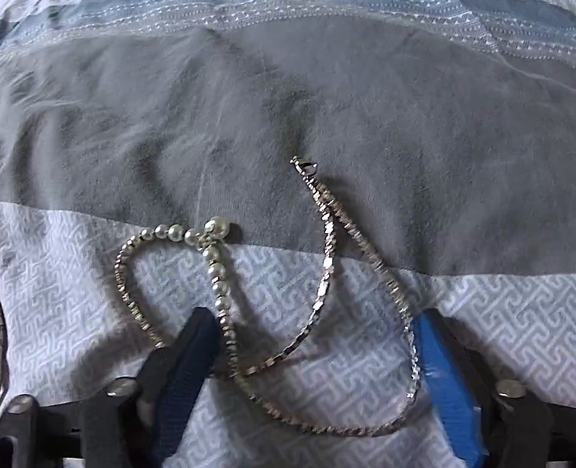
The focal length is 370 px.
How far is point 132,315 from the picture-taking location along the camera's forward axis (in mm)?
118

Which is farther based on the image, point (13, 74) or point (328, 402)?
point (13, 74)

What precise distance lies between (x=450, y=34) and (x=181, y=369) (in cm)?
22.1

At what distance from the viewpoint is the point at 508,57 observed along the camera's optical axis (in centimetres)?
17.0

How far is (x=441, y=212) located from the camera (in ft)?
0.40

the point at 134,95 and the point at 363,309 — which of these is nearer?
the point at 363,309

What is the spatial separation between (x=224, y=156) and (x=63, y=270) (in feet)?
0.27

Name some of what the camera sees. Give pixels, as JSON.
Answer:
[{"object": "pearl strand", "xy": [218, 267]}]

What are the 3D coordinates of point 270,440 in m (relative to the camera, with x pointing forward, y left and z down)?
(0.094, 0.006, 0.059)

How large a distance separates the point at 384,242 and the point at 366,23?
0.15 metres

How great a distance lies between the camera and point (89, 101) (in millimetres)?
182

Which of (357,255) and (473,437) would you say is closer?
(473,437)

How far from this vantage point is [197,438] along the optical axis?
0.10m

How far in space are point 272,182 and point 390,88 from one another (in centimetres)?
7.5

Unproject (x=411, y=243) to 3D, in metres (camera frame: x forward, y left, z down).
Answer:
(0.117, -0.040, 0.003)

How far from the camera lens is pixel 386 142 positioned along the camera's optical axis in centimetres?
14.1

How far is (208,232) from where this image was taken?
12.8 cm

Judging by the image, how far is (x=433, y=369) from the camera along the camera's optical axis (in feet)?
0.29
